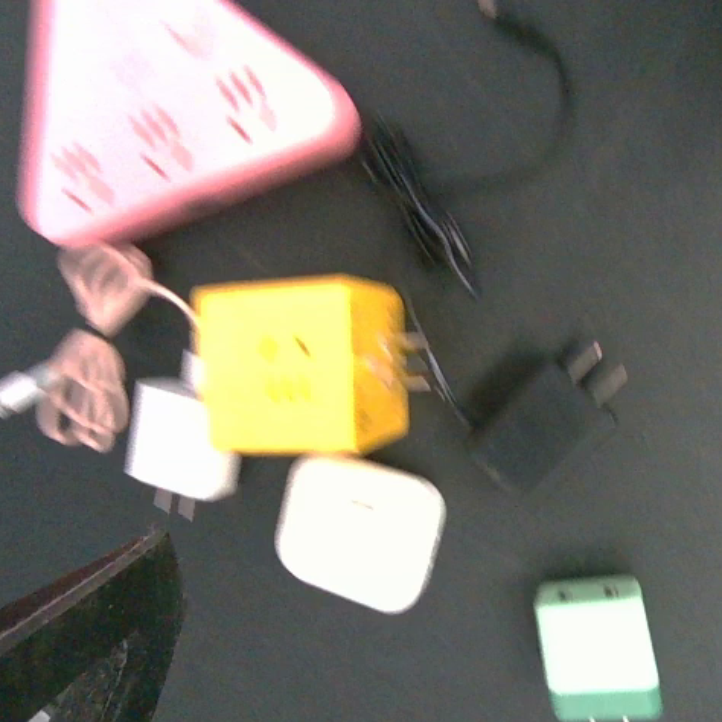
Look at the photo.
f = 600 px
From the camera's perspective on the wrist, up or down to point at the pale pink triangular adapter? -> In the wrist camera image, pointing straight at the pale pink triangular adapter requires the gripper to move up.
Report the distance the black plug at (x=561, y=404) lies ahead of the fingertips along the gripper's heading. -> Depth-wise, along the approach, the black plug at (x=561, y=404) lies in front of the fingers by 12.1 centimeters.
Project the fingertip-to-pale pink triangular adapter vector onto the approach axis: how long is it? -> Projected onto the approach axis, the distance from the fingertips to the pale pink triangular adapter comes to 19.0 centimeters.
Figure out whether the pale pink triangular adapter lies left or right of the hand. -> To line up with the pale pink triangular adapter, the gripper must shift left.
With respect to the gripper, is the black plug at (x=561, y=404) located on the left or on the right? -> With respect to the fingers, the black plug at (x=561, y=404) is located on the right.
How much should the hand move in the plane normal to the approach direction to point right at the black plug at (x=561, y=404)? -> The alignment correction needed for the black plug at (x=561, y=404) in the gripper's own frame is 3.7 centimeters to the right and 3.5 centimeters down.
